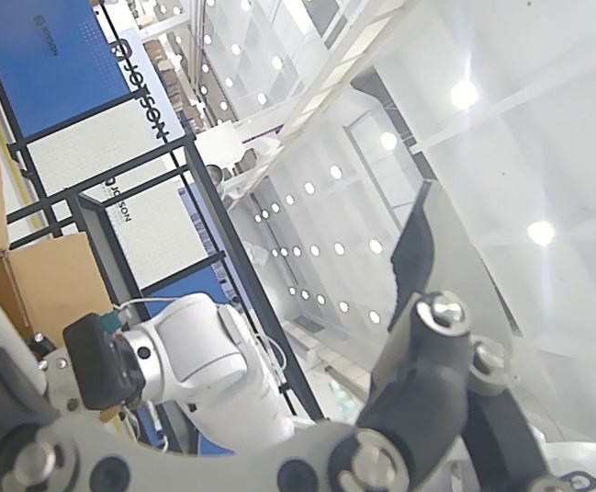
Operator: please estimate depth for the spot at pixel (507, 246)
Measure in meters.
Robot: The spot at pixel (507, 246) sits about 5.71 m away.
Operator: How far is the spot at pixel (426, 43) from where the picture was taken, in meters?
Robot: Close to 5.24 m.
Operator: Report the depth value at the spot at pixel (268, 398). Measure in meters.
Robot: Close to 0.53 m.
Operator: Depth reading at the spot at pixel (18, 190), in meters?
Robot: Close to 2.66 m.
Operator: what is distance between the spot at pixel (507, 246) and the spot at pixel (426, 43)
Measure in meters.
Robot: Close to 2.56 m.
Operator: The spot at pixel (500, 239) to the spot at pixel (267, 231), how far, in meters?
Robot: The distance is about 3.46 m.
